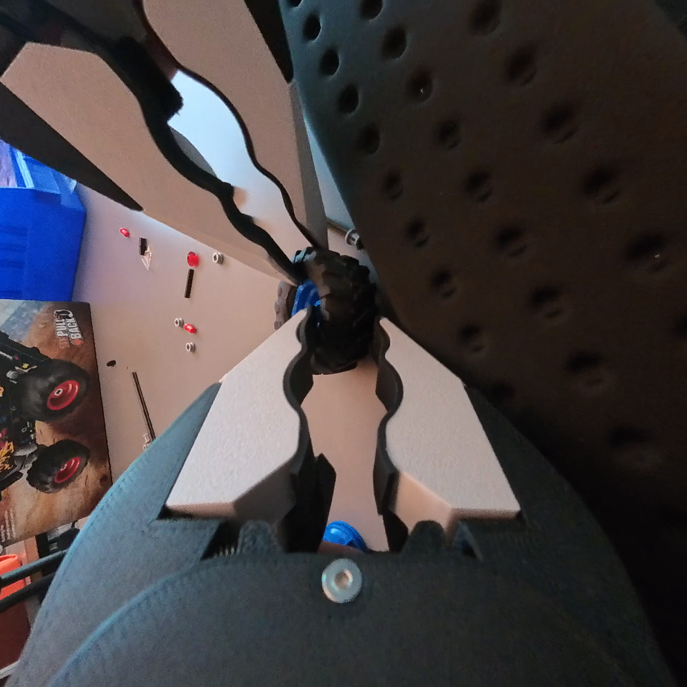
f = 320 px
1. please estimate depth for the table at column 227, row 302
23 cm
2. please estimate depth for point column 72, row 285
46 cm
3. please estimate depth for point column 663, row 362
8 cm
